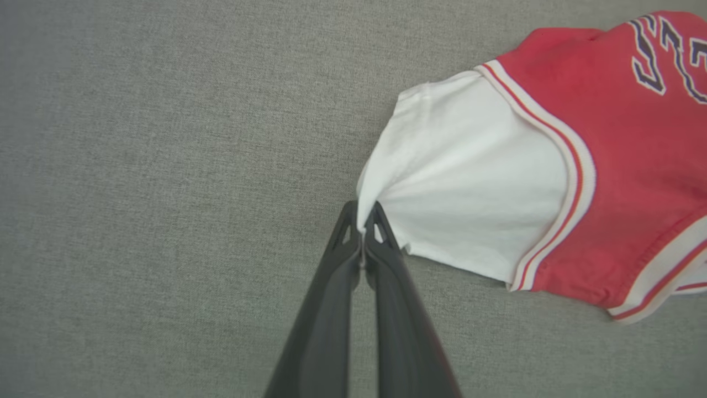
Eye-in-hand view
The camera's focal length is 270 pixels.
Is it more than 10 centimeters from the camera to the surface at column 194, row 44? Answer yes or no.
Answer:
yes
Along the viewing direction, how far away is the surface at column 87, row 182 (centimetres)?
Answer:
15.3 centimeters from the camera.
Camera distance of the surface at column 144, row 71 (centimetres)?
Answer:
Looks like 16.8 centimeters.
At what distance from the camera does the surface at column 563, row 256 appear (centimetres)?
Answer:
Looks like 16.0 centimeters.
Straight-line distance, the surface at column 114, row 334 to the surface at column 545, row 15 (centimetres)?
Answer:
I'd say 36.3 centimeters.
